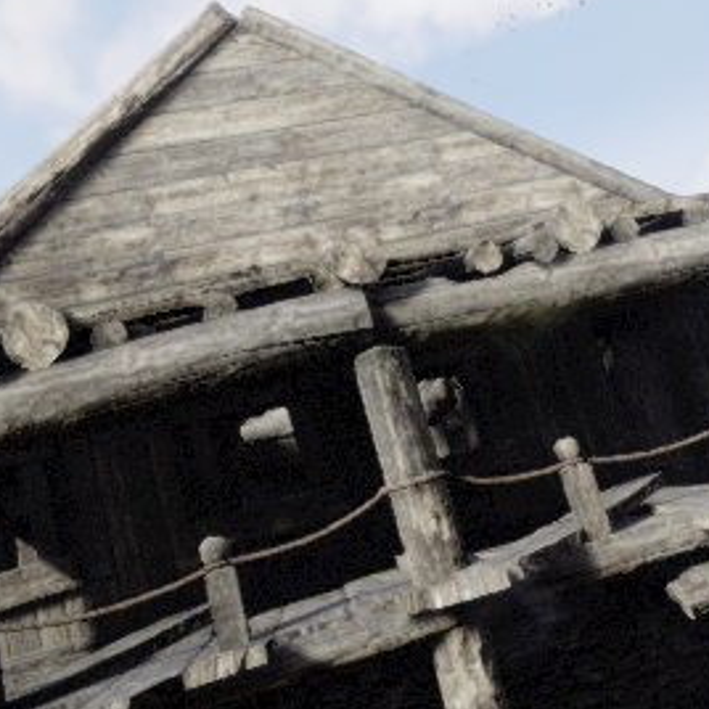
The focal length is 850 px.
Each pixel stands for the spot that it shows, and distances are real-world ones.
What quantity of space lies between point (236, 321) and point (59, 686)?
9.14 ft

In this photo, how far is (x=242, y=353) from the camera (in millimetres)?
6368

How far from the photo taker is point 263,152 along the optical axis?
948 cm

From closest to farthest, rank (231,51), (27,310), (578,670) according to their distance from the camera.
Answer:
(27,310)
(578,670)
(231,51)

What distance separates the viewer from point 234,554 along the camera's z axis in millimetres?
8153

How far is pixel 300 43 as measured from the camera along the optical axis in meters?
9.67

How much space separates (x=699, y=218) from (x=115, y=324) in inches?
190

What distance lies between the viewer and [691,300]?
9001 mm

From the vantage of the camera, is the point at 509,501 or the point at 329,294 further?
the point at 509,501

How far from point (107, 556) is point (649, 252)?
553cm

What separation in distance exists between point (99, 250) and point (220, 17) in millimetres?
2757

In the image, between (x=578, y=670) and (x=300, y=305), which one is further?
(x=578, y=670)

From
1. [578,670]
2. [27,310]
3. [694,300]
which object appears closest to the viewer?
[27,310]

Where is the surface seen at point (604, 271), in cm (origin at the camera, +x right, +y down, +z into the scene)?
(206, -68, 674)

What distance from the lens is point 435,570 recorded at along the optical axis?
5.89 metres

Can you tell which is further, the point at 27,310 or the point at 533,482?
the point at 533,482

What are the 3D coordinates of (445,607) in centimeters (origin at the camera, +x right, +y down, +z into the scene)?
(64, 175, 573)

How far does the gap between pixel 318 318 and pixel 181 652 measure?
2608 millimetres

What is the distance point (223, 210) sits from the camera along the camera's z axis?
9.35 meters

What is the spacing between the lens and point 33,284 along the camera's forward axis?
9.19m

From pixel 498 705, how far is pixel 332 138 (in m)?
6.21

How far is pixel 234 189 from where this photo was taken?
9401 mm

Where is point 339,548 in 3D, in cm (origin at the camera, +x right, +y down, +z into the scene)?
(-10, 187, 816)
